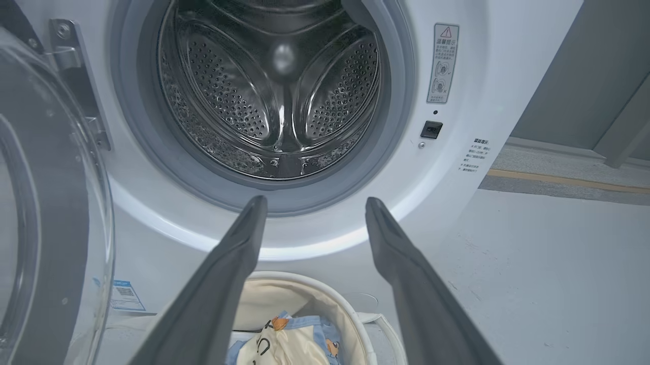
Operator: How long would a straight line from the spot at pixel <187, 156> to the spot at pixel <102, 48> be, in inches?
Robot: 6 in
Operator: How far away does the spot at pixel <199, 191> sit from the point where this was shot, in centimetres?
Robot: 35 cm
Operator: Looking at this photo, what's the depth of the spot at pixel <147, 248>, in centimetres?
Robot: 38 cm
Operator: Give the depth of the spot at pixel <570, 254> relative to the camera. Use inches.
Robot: 36 in
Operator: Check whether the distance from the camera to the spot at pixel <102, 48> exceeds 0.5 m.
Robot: nope
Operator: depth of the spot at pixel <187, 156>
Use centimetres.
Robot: 35 cm
